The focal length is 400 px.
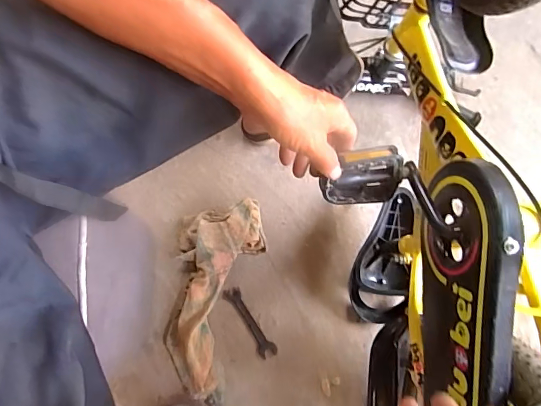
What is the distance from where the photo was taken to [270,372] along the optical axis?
0.735 m

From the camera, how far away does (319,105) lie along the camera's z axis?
35.4 cm

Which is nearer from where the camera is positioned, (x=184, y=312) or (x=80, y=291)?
(x=80, y=291)

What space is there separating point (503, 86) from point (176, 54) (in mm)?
773

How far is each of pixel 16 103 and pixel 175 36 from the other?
0.543 feet

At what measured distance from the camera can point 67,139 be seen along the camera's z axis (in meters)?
0.387

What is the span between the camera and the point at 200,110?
42.5cm

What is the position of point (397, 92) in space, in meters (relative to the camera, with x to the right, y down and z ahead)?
(0.254, -0.221, 0.814)

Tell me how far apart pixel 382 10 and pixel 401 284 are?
1.516ft

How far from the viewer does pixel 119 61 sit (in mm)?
361

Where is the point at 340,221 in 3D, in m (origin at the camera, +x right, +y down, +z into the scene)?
(0.133, 0.036, 0.777)

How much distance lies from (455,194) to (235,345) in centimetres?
49.7

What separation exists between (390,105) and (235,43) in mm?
595

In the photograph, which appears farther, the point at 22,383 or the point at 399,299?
the point at 399,299

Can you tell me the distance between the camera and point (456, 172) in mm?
397

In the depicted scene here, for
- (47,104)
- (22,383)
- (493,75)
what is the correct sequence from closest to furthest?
1. (22,383)
2. (47,104)
3. (493,75)

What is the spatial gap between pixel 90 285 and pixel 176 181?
0.369 metres

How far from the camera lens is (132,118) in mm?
404

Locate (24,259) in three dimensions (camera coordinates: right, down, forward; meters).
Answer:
(-0.233, 0.053, 0.370)

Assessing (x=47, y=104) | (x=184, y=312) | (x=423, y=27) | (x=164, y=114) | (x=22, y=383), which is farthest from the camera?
(x=184, y=312)

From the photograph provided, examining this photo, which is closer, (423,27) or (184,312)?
(423,27)

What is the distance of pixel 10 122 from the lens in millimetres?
353

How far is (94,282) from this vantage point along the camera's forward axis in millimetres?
463
